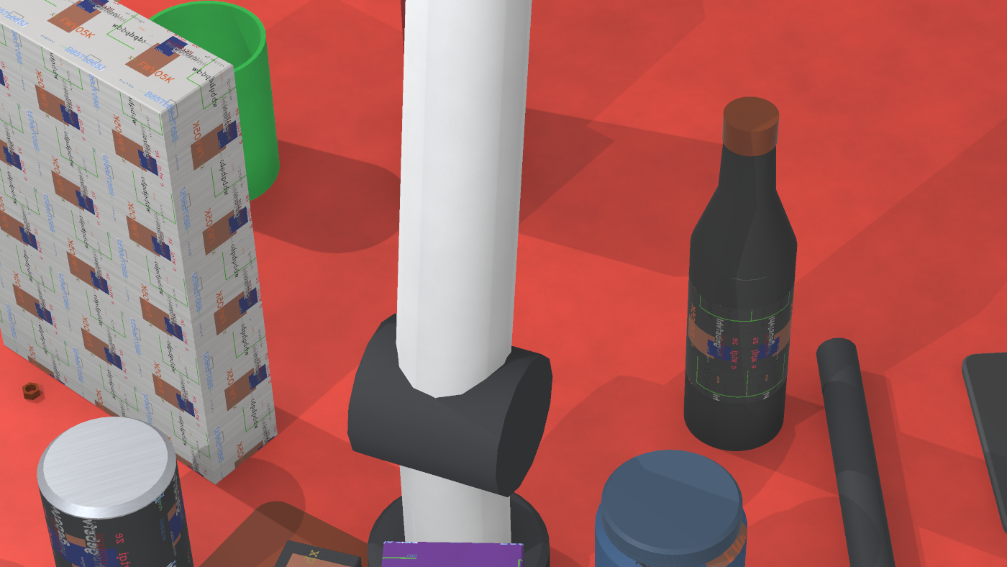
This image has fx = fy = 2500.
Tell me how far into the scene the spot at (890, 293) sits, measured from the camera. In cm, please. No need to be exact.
157
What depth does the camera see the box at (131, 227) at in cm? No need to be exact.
136
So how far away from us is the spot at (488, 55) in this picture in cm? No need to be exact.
116
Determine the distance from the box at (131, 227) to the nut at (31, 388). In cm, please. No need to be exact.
21
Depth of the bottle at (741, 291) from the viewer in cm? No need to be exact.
139
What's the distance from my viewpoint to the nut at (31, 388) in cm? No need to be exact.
152
